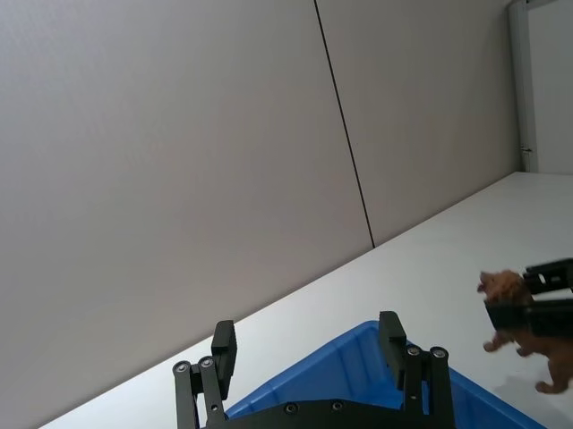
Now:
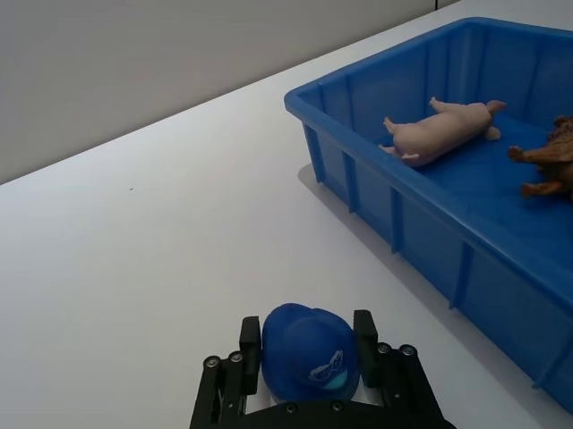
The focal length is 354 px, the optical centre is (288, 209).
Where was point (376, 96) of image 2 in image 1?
[303, 398]
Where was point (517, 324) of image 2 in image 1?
out of view
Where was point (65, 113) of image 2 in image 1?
[48, 387]
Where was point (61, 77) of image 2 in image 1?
[50, 357]
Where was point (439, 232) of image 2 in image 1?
out of view
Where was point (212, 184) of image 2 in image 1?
out of view
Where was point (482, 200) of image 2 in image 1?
out of view
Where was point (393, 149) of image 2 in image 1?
out of view
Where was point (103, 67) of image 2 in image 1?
[88, 343]
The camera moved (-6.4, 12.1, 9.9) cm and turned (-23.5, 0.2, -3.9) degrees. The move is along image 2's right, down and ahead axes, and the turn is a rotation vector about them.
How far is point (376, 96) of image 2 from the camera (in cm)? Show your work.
Match in image 1: (303, 398)
Lens distortion: small
With the camera's turn undone = (303, 398) rotated by (23.5, -0.2, 3.9) degrees = (293, 238)
Shift in y = 238 - 96 = 142 px
Pixels from centre = 238 - 209 = 29 px
Depth = (focal length * move down - pixels from centre * move ahead) / shift = (354 * 12.1 - 29 * 9.9) / 142 = (4283.4 - 287.1) / 142 = 3996.3 / 142 = 28.1 cm
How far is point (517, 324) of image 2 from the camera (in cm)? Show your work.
Match in image 1: out of view, so can't triangulate
Depth: about 14.2 cm
